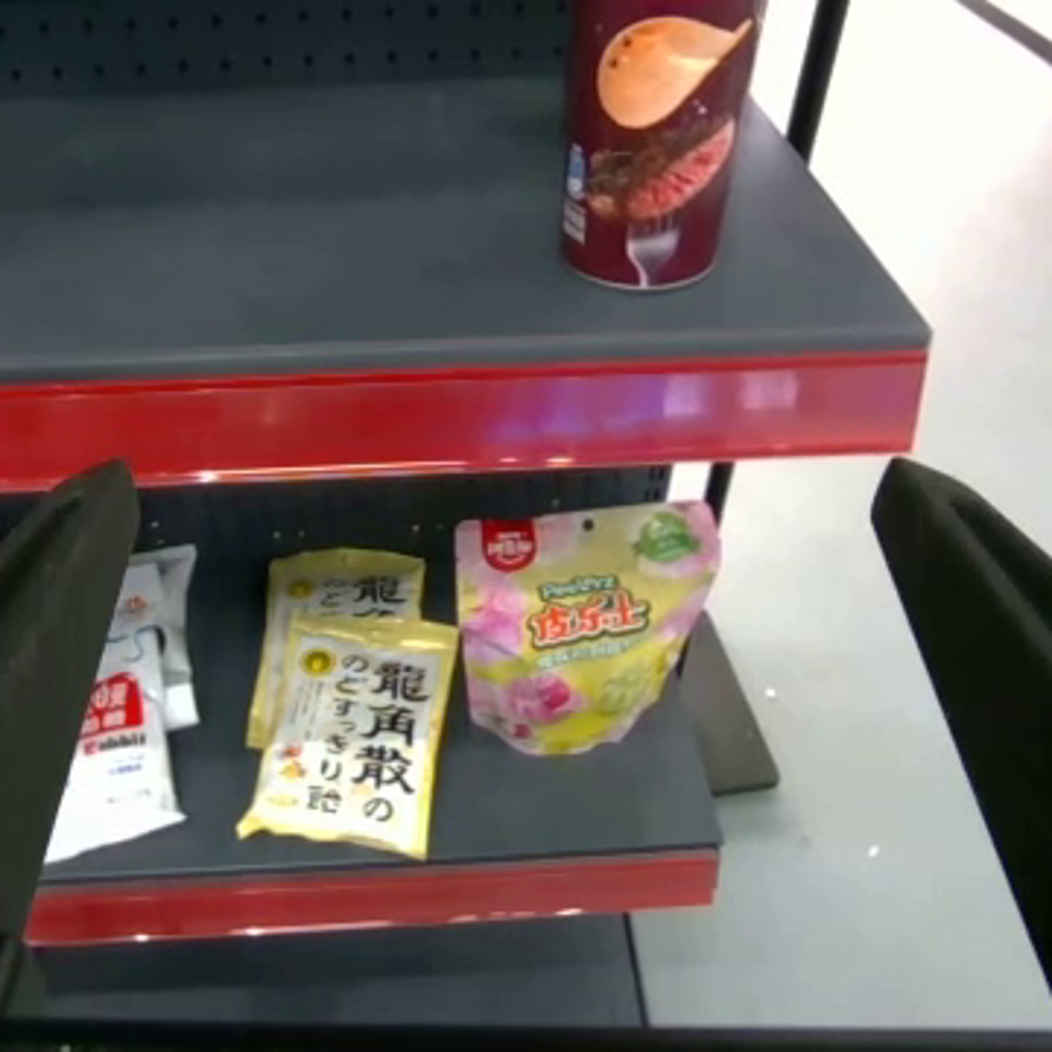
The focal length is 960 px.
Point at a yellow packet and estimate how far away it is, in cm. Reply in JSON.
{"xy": [349, 761], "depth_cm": 71.0}
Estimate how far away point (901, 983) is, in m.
1.152
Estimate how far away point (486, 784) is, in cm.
73.2
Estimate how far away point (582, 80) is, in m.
0.347
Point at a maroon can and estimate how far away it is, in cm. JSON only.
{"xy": [658, 71], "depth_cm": 33.0}
